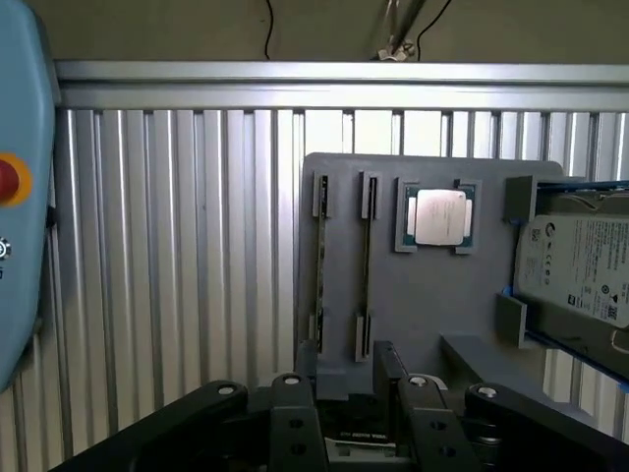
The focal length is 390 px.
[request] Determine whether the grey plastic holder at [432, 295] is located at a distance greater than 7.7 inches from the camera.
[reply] yes
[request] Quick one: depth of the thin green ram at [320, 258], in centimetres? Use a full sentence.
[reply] The range from the camera to the thin green ram at [320, 258] is 30.4 centimetres.
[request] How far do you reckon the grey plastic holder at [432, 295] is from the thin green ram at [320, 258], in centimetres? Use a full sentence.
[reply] Measured point to point, the grey plastic holder at [432, 295] and the thin green ram at [320, 258] are 9.7 centimetres apart.
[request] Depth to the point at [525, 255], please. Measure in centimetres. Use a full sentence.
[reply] Along the camera's viewing axis, the point at [525, 255] is 29.2 centimetres out.
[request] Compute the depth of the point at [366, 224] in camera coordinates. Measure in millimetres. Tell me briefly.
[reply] The point at [366, 224] sits 308 millimetres from the camera.
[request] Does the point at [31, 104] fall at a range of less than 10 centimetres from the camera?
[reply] no
